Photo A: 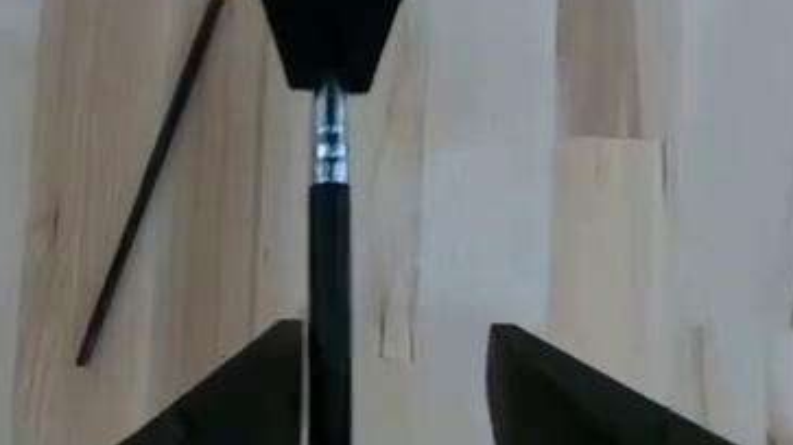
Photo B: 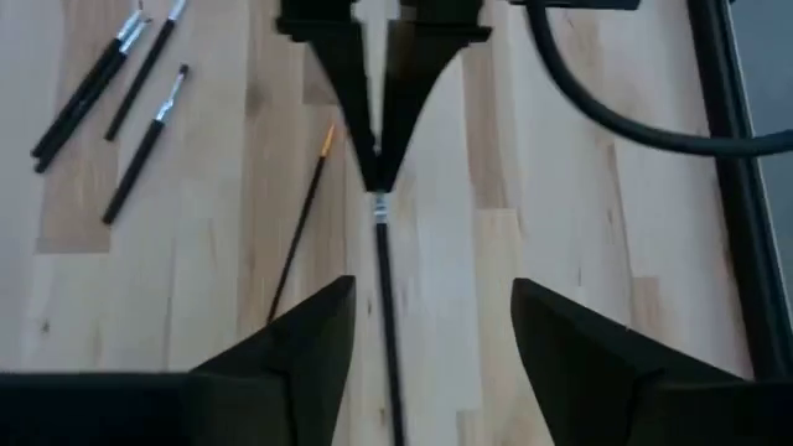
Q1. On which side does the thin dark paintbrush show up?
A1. left

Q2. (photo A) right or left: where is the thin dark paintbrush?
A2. left

